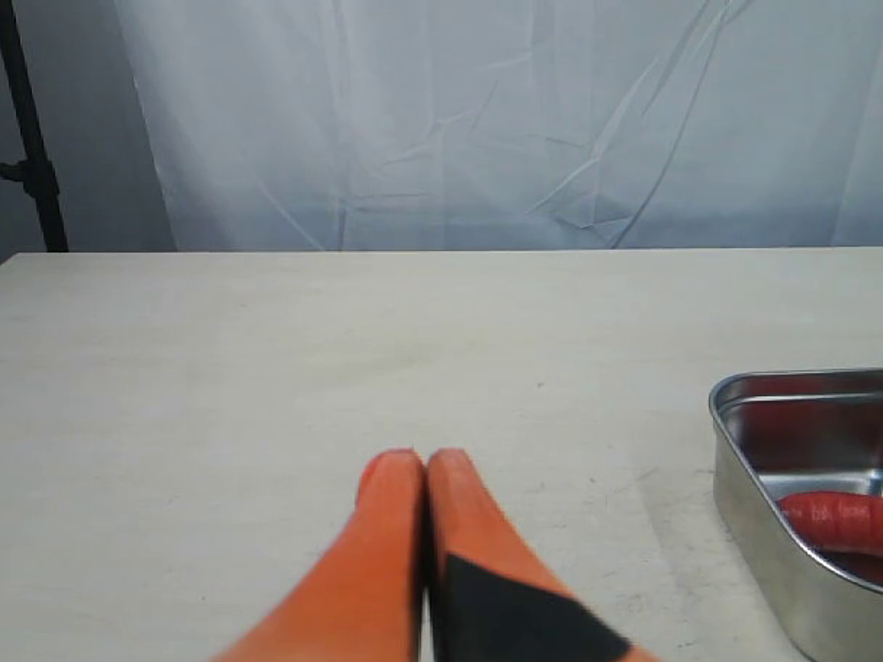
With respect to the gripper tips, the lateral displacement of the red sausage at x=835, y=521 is 20 cm to the right.
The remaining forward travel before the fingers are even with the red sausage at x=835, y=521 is 19 cm.
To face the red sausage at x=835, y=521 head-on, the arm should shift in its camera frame down.
